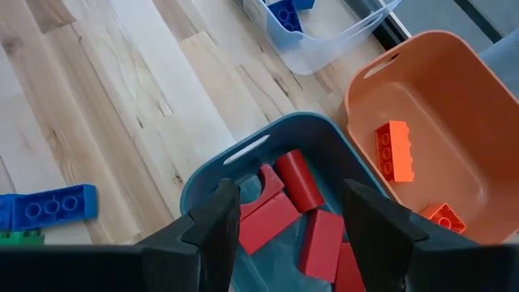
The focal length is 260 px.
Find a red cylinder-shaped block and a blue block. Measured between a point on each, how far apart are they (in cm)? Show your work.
Red cylinder-shaped block: at (293, 169), depth ≈ 25.7 cm
Blue block: at (45, 209), depth ≈ 24.3 cm
Gap in the image plane ≈ 23.4 cm
Depth gap = 25.7 - 24.3 = 1.4 cm
Total distance = √(gap in the image plane² + depth gap²) = √(23.4² + 1.4²) = 23.4 cm
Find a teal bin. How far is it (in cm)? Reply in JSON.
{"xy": [305, 130], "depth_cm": 24.6}
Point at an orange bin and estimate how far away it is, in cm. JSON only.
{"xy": [427, 86], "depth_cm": 30.4}
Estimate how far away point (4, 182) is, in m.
0.266
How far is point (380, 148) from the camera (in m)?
0.294
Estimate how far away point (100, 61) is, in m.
0.306
